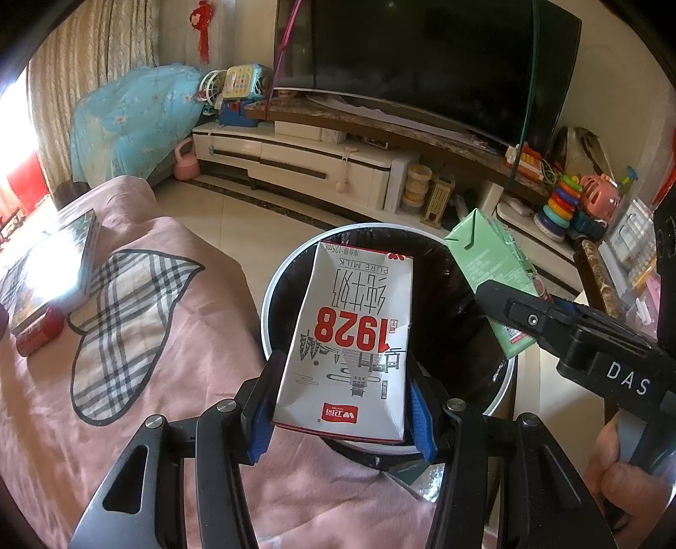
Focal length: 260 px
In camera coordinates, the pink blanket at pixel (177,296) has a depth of 19.9 cm.
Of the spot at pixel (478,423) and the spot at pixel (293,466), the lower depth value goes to the spot at pixel (478,423).
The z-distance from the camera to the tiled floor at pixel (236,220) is 106.6 cm.
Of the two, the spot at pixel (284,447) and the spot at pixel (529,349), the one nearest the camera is the spot at pixel (284,447).
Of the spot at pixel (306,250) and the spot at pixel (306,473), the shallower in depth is the spot at pixel (306,473).
